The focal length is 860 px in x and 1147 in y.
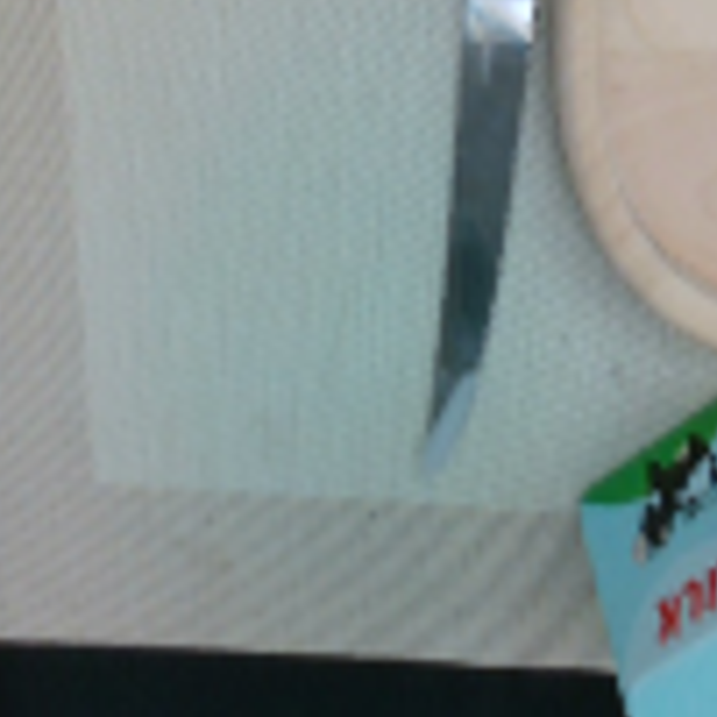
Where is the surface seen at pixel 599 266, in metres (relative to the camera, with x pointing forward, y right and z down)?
(0.218, 0.061, -0.017)

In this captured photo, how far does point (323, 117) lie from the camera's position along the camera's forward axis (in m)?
0.207

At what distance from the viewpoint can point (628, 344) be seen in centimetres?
22.4

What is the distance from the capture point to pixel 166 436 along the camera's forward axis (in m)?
0.234

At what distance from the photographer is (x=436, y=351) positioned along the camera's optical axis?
0.225 meters

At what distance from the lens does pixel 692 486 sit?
217mm

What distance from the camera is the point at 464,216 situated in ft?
0.693

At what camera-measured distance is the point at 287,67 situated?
203 millimetres

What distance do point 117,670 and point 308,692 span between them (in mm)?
58

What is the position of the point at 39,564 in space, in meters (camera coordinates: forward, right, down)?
(0.248, -0.091, 0.044)

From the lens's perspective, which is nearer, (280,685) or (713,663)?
(713,663)

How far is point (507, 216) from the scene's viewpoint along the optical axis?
0.211 m

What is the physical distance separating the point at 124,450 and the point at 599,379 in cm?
12.8

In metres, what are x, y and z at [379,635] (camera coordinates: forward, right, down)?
(0.255, 0.006, 0.061)

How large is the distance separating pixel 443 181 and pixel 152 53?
72mm

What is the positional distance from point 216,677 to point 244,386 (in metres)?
0.076

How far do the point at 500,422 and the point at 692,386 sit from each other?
5.0cm

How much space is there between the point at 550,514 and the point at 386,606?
0.051m

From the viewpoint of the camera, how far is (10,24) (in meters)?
0.198
